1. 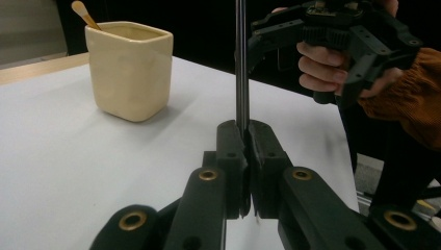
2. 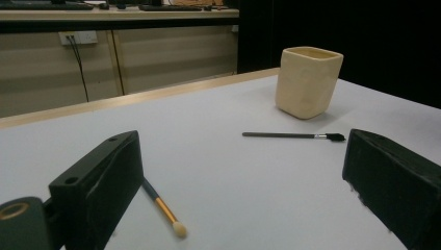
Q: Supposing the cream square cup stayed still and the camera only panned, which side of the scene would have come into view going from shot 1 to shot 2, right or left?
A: left
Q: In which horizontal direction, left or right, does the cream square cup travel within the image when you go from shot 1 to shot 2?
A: right
